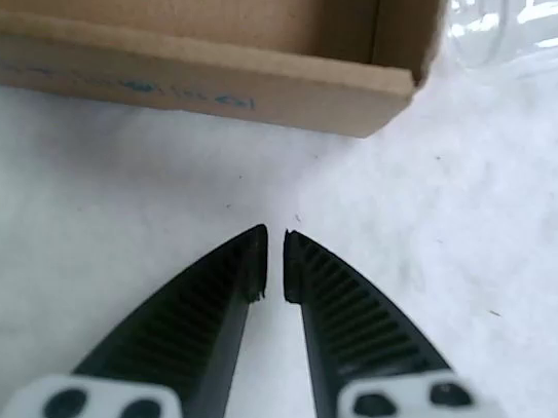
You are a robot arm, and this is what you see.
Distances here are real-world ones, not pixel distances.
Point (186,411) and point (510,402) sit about 5.2 inches from each other.
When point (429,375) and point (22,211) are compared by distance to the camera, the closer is point (429,375).
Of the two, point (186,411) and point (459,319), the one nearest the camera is point (186,411).
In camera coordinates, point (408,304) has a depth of 6.4 inches.
